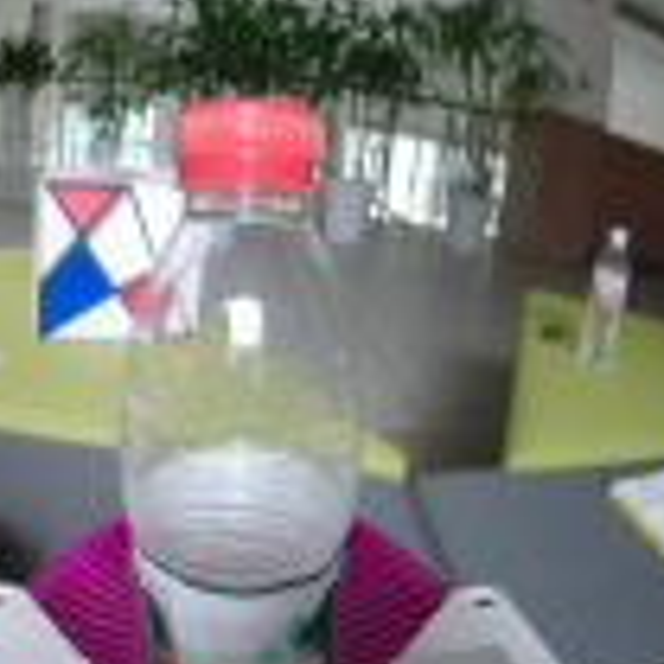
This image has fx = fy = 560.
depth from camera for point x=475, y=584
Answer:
About 15.5 in.
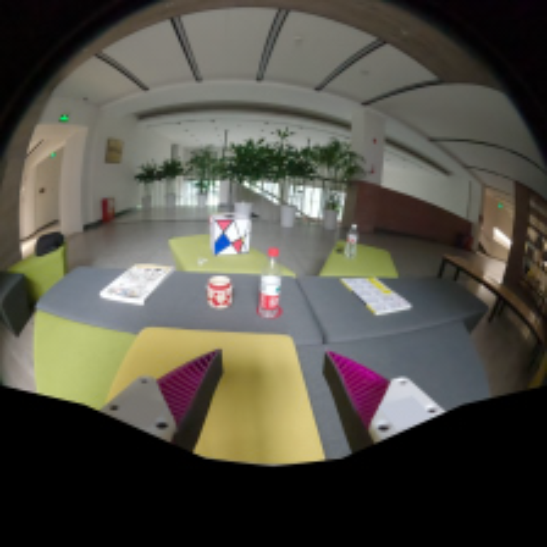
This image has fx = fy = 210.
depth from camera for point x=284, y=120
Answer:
About 199.9 in.
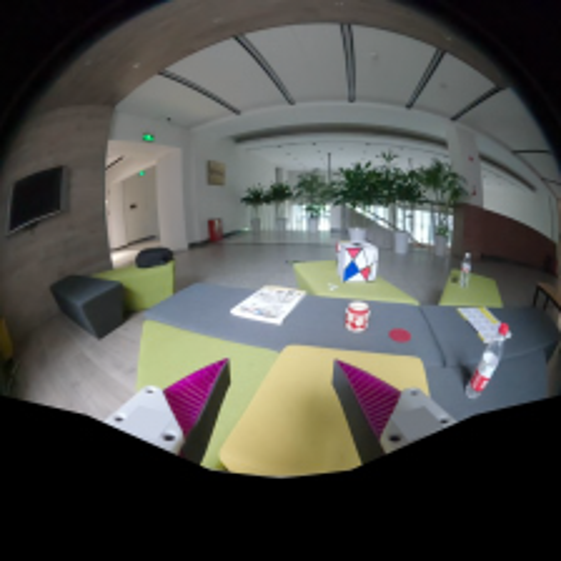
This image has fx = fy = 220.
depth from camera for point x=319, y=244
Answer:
About 184.7 in.
